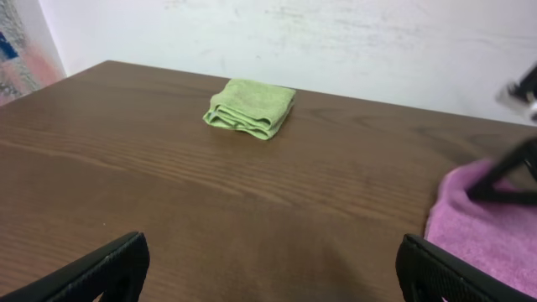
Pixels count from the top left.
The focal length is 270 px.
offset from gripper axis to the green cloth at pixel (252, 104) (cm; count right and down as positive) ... -3.1, 6.2
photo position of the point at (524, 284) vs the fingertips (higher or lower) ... lower
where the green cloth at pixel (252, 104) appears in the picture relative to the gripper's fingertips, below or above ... above
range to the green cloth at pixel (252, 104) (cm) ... 47.0
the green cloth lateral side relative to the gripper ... left
